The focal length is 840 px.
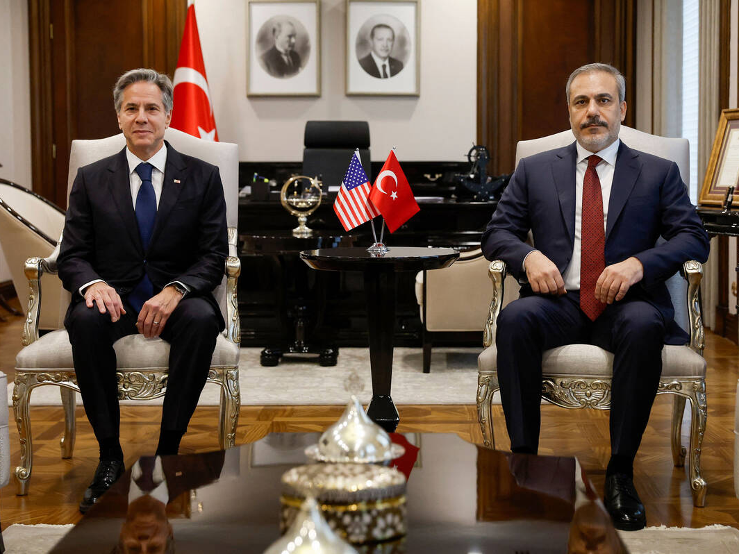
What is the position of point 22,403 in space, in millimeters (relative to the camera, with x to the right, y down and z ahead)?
(-967, 353, 2330)

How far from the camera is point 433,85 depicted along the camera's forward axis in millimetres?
7113

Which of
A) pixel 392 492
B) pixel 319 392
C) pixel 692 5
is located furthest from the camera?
pixel 692 5

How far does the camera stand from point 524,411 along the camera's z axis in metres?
2.20

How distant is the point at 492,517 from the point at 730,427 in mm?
2152

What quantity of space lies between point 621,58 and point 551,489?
6.33 m

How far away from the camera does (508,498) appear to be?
4.47ft

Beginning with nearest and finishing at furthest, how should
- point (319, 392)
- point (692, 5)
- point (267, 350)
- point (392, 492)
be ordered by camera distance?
point (392, 492)
point (319, 392)
point (267, 350)
point (692, 5)

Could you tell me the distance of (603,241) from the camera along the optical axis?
2.38 m

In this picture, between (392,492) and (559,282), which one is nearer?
(392,492)

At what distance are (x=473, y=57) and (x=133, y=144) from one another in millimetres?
5039

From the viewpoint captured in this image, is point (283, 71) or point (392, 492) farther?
point (283, 71)

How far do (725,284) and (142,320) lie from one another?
3918 mm

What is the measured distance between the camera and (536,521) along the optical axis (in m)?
1.26

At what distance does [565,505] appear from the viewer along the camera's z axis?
52.1 inches

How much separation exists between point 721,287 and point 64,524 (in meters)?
4.22

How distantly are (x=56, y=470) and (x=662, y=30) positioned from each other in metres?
5.33

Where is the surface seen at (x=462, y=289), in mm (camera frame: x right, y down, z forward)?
(453, 62, 4065)

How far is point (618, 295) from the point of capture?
224 centimetres

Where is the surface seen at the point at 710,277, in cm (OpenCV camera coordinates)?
(213, 0, 525)

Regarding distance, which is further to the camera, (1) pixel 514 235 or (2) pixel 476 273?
(2) pixel 476 273

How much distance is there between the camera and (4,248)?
3.81m

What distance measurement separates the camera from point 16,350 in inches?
185
